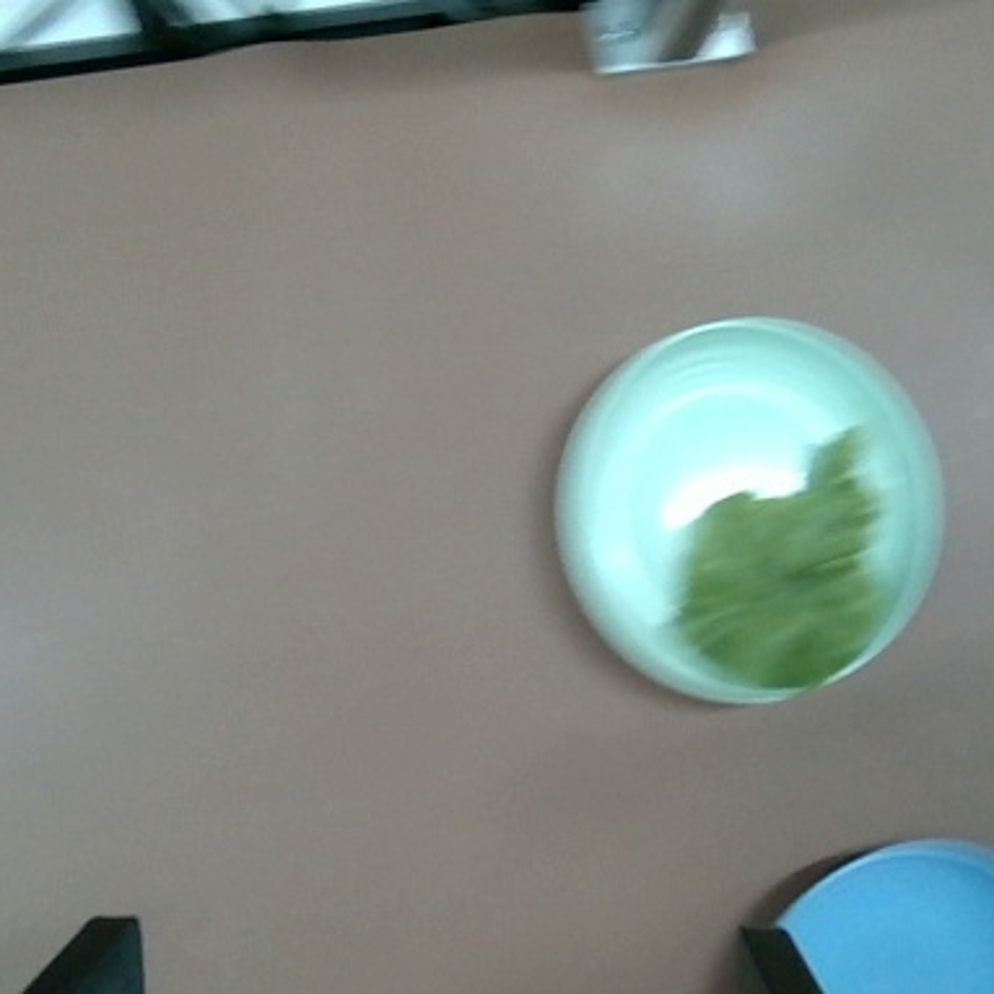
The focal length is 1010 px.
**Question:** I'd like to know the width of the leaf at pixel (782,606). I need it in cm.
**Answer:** About 11.4 cm.

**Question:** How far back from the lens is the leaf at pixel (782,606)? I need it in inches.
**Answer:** About 21.0 in.

